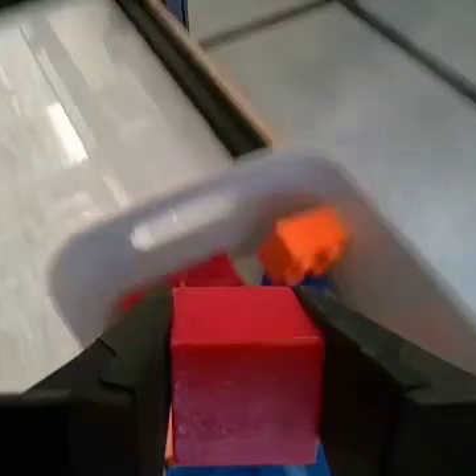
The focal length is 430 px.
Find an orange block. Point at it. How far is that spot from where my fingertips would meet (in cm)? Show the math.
Where the fingertips would meet: at (230, 312), depth ≈ 10.9 cm
Orange block: at (306, 245), depth ≈ 20.0 cm
Forward = object depth − fingertip depth = 20.0 − 10.9 = 9.1 cm
Right of the fingertips ≈ 4.4 cm
Down from the fingertips ≈ -1.6 cm
Straight-line distance = √(forward² + right² + down²) = √(9.1² + 4.4² + (-1.6)²) = 10.2 cm
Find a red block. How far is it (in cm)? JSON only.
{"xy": [243, 370], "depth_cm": 7.9}
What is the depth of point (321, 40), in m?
1.536
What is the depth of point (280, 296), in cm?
9.7
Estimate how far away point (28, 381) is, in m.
0.237
